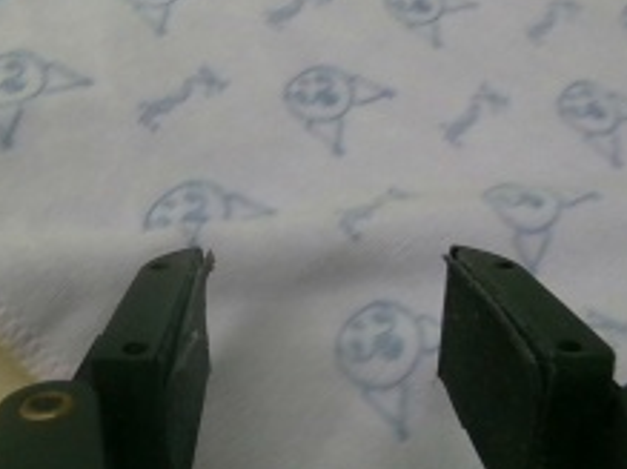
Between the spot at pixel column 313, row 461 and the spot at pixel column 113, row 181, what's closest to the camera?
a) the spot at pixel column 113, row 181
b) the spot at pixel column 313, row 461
b)
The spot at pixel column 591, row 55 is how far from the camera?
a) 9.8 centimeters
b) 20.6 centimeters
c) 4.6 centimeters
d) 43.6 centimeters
b)
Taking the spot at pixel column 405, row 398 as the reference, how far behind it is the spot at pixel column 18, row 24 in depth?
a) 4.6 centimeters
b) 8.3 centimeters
a)
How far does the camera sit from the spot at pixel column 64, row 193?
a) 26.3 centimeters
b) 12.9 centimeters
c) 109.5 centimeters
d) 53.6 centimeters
b)
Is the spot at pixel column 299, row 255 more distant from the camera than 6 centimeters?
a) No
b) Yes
b)
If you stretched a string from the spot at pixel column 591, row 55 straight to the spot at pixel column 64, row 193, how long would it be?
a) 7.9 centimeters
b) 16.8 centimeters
b)
